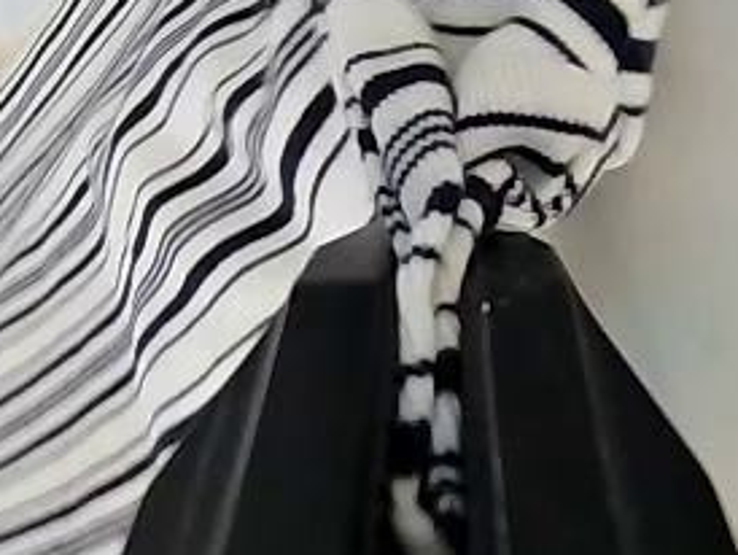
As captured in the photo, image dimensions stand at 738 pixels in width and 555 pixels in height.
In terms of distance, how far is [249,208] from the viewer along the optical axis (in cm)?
13.9

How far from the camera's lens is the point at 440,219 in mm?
79

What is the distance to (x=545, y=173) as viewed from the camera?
98 mm

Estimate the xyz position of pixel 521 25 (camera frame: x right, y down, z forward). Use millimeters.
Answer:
(21, -35, 109)

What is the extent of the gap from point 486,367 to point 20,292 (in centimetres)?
18.9

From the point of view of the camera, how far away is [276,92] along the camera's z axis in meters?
0.14

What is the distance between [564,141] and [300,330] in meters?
0.05

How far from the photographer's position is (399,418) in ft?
0.22

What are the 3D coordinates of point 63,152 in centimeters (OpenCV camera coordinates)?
(-8.2, -3.5, 22.9)

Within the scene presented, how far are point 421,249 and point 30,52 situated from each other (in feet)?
0.75

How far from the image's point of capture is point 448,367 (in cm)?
6.9

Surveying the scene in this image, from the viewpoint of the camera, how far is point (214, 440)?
65mm

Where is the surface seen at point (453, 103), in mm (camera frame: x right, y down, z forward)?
(10, -20, 92)

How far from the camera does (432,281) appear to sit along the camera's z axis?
7.4cm

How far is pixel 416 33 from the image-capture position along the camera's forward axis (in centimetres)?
9.9
